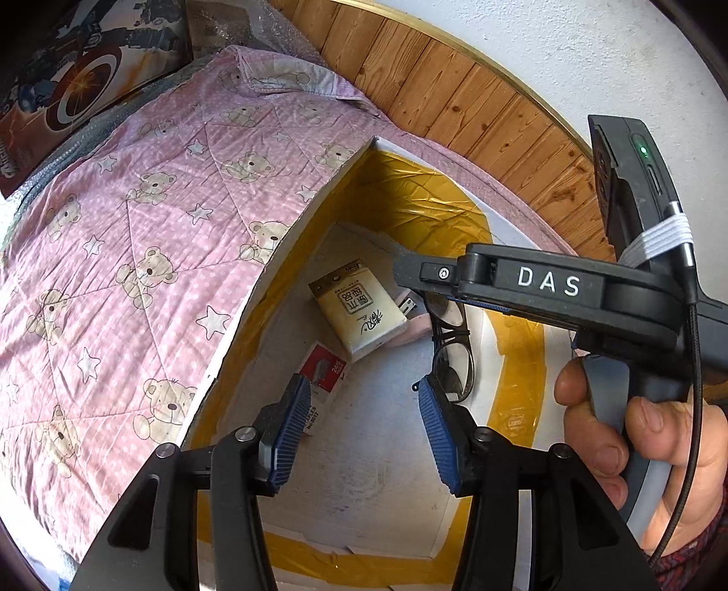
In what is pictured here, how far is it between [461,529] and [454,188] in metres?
0.302

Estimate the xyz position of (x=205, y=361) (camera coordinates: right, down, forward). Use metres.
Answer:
(-0.126, 0.042, 0.196)

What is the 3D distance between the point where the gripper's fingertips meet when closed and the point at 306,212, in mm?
94

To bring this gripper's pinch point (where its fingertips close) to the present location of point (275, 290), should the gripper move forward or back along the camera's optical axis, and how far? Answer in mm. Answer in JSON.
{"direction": "forward", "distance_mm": 43}

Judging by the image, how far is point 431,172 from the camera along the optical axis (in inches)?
8.46

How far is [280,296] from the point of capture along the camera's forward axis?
207 mm

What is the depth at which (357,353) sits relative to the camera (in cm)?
21.4

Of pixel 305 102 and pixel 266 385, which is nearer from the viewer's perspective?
pixel 266 385

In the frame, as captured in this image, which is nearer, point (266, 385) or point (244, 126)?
point (266, 385)

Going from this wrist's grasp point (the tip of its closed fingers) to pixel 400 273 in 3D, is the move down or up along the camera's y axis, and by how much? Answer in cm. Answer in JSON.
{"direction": "up", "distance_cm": 5.4}

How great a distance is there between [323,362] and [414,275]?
0.112 meters

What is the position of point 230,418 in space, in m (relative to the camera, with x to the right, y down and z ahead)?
(-0.102, 0.084, 0.185)

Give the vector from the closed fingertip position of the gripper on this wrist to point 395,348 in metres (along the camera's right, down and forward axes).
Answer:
(0.030, 0.004, 0.134)

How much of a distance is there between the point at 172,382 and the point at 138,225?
0.556 ft

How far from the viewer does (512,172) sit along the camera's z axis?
478mm

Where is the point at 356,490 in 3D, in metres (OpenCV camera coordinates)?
(-0.007, 0.151, 0.197)

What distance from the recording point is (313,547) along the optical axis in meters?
0.152

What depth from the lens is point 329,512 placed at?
181mm

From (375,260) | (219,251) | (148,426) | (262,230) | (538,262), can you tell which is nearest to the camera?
(538,262)

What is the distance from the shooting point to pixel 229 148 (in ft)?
0.966

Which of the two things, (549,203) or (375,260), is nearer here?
(375,260)

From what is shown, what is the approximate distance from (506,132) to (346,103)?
31.5 centimetres

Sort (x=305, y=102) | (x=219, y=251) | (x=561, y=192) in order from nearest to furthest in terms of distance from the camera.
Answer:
1. (x=219, y=251)
2. (x=305, y=102)
3. (x=561, y=192)

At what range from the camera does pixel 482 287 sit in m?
0.086

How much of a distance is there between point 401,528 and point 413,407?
11.9cm

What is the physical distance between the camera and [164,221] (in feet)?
0.737

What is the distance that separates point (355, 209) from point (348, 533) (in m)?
0.307
